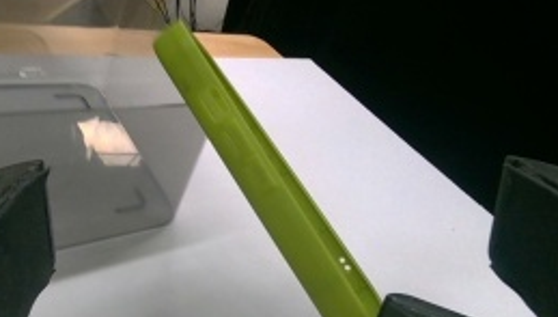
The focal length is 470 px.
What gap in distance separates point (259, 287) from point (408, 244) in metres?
0.15

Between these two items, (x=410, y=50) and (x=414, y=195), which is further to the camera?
(x=410, y=50)

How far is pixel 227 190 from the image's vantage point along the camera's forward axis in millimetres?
347

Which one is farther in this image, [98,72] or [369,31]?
[369,31]

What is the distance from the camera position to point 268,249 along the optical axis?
1.041 feet

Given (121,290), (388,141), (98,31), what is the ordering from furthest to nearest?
(388,141) → (98,31) → (121,290)

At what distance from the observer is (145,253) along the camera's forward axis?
0.894ft

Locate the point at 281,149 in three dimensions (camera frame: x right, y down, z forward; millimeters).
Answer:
(1, -8, 420)

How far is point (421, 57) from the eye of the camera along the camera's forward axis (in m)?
1.32

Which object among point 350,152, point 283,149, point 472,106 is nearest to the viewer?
point 283,149

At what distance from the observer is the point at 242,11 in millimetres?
1500

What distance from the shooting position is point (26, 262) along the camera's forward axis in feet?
0.24

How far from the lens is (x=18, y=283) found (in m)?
0.07

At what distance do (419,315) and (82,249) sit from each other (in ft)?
0.61

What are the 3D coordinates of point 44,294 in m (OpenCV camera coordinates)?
(-0.119, 0.069, 0.225)

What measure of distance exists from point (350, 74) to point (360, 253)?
1.23 m

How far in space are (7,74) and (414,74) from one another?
1169mm

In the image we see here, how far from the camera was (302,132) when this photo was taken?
18.01 inches

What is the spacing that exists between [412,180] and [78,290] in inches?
12.95

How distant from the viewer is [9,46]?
1.071ft

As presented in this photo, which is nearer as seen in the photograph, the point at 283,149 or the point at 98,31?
the point at 98,31

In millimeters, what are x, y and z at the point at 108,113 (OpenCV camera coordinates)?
(-76, -20, 202)

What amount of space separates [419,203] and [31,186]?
400 millimetres
